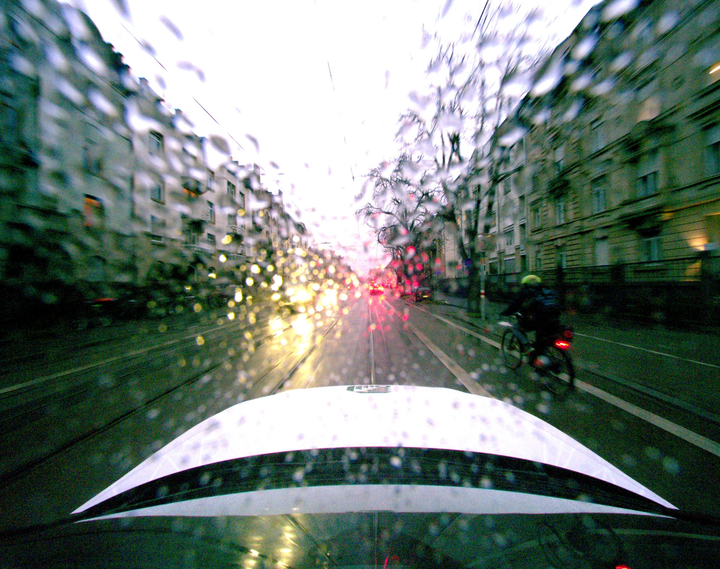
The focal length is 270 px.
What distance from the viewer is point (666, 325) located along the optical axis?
804 centimetres

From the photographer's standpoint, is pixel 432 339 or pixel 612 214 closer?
pixel 432 339

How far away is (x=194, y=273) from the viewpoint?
86.4ft

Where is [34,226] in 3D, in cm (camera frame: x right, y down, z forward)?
(-1491, -251, 1213)

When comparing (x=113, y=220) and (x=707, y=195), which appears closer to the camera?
(x=707, y=195)

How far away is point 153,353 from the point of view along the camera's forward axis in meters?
6.46

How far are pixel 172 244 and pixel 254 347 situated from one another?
22.3 metres

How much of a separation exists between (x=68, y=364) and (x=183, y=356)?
2.35m

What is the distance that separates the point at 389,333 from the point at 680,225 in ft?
50.9

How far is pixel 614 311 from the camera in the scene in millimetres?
9953

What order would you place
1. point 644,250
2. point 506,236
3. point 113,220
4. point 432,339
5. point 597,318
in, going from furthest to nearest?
point 506,236 → point 113,220 → point 644,250 → point 597,318 → point 432,339

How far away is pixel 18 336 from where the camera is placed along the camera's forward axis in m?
8.35

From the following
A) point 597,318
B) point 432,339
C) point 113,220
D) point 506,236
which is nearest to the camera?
point 432,339

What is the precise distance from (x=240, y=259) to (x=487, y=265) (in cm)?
3153

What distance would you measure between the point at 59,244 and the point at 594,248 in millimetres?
30442

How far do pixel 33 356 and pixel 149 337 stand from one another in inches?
100

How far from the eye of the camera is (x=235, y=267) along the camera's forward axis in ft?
112

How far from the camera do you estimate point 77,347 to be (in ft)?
25.2

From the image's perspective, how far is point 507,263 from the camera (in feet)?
95.5

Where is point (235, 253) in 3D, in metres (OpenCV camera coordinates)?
(-16.46, -3.66, 34.26)

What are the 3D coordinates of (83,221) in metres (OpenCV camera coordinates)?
(-14.90, -3.19, 14.26)

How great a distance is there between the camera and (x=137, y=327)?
11.2m

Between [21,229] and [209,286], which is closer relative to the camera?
[21,229]
